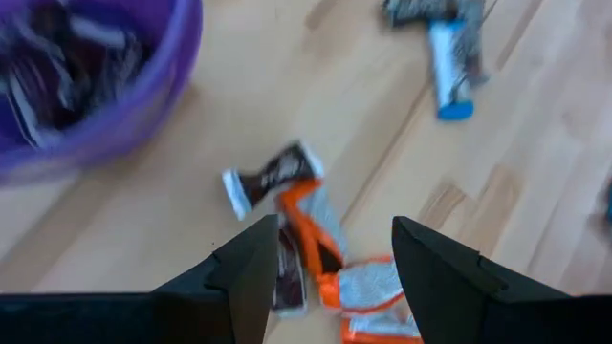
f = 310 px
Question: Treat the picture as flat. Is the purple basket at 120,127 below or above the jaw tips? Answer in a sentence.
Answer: In the picture, the purple basket at 120,127 is above the jaw tips.

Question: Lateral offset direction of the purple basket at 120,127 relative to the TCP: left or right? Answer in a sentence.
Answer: To center on the purple basket at 120,127, the arm must translate left.

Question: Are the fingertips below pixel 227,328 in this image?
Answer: No.

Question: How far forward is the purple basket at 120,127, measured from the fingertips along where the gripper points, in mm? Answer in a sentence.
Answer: Looking down the gripper's axis, the fingertips are behind the purple basket at 120,127 by 11 mm.

